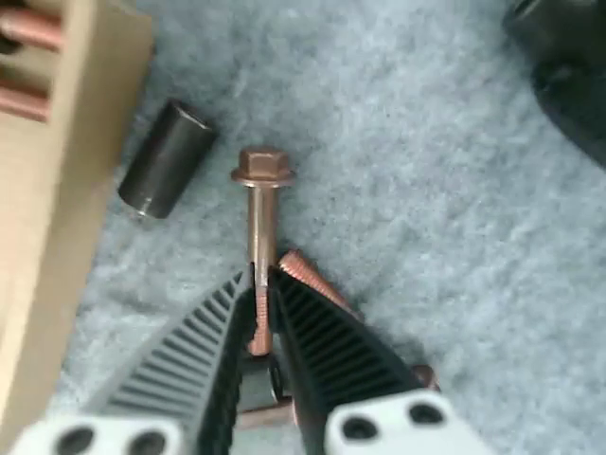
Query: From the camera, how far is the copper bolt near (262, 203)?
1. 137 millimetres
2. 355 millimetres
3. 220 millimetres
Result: 1.
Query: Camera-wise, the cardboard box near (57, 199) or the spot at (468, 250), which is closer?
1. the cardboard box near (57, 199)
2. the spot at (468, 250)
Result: 1.
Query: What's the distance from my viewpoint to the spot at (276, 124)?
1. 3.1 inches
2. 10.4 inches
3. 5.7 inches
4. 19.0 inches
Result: 3.
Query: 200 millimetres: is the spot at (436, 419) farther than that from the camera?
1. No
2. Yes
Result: 1.
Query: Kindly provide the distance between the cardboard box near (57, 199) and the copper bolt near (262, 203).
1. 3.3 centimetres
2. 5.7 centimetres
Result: 2.
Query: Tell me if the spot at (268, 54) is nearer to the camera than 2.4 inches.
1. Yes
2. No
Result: 2.
